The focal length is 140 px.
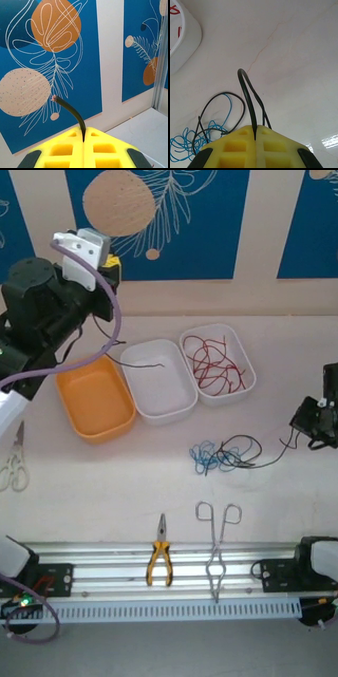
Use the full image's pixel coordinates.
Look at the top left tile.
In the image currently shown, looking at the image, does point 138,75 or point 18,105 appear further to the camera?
point 138,75

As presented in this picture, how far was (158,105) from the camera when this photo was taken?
0.860 metres

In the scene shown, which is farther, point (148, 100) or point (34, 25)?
point (148, 100)

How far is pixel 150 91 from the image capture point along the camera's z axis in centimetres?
82.4

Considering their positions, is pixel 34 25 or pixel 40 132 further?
pixel 40 132

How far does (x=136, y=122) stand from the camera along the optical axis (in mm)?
754

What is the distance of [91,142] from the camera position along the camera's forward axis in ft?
0.231

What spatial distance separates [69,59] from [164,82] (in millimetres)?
600

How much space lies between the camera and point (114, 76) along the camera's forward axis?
0.627 meters

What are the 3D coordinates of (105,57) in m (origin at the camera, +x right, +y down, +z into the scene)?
(0.087, -0.109, 0.560)

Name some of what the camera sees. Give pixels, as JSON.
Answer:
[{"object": "black cable", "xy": [71, 110]}]

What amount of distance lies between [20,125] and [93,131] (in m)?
0.474

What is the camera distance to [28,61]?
418mm

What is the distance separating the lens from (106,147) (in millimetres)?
72

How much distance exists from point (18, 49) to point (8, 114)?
213mm

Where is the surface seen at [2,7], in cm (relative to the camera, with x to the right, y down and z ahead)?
(-20.7, -19.3, 34.0)

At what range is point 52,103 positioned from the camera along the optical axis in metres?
0.516

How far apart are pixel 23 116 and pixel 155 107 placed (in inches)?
30.47
